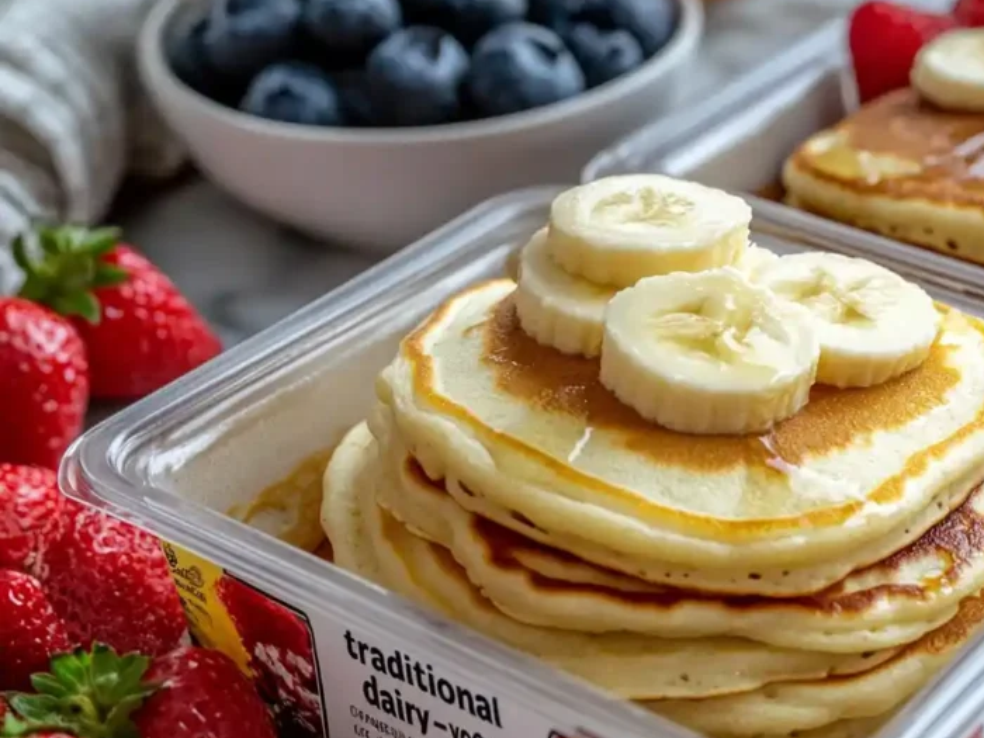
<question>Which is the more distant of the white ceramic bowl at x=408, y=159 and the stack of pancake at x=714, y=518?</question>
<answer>The white ceramic bowl</answer>
